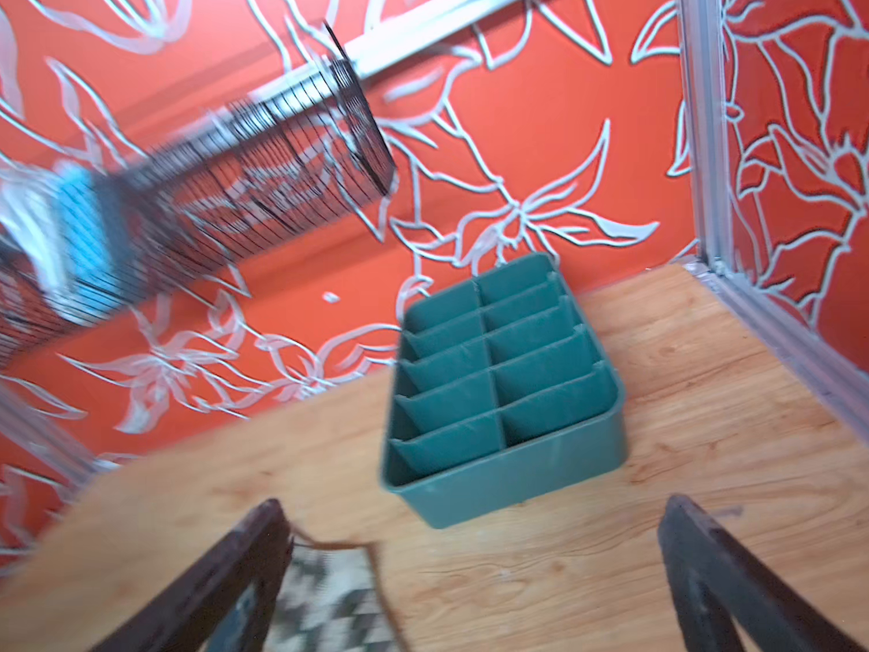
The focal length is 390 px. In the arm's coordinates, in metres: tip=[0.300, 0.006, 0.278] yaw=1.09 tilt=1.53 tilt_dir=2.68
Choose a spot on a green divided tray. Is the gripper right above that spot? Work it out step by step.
Green divided tray: at (507, 419)
Going straight down, the gripper lands: below the picture
Gap right in the picture ≈ -0.054 m
Gap up in the picture ≈ 0.226 m
Picture right, in the arm's axes = (cos(yaw), sin(yaw)) = (cos(1.09), sin(1.09)) = (0.462, 0.887)
Picture up, in the arm's axes = (-sin(yaw), cos(yaw)) = (-0.887, 0.462)
Move = gap right * picture right + gap up * picture up = -0.054 * (0.462, 0.887) + 0.226 * (-0.887, 0.462) = (-0.225, 0.057) m
New position = tip + move = (0.300, 0.006) + (-0.225, 0.057) = (0.075, 0.063) m
Length of the move = sqrt((-0.225)^2 + 0.057^2) = 0.232 m
Lined up (within 0.02 m)? 0.232 >= 0.02, so no
